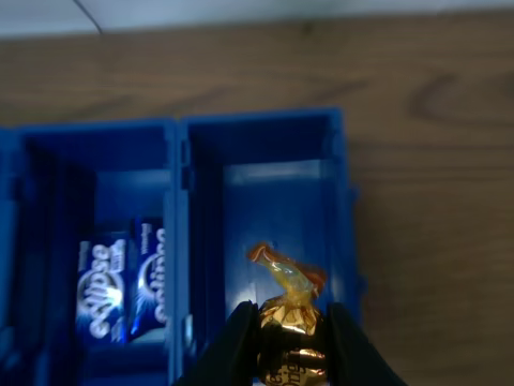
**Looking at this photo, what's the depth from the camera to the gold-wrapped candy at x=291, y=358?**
approx. 8.0 centimetres

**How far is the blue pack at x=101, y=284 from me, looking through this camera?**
approx. 23.7 centimetres

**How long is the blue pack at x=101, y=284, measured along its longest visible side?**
approx. 7.3 centimetres

